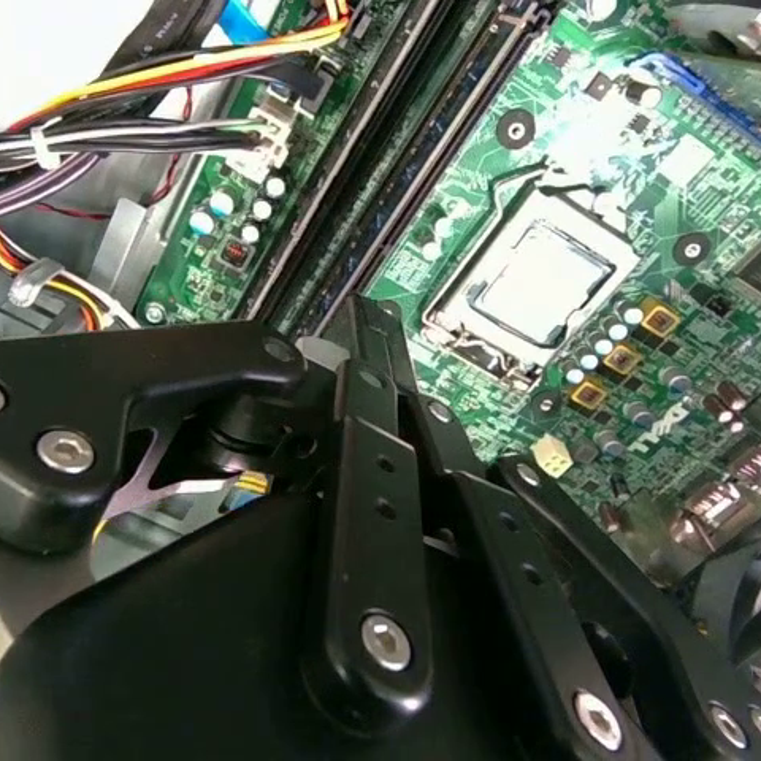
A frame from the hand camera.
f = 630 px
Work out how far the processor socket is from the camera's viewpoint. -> approx. 8.4 inches
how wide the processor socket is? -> approx. 2.6 inches
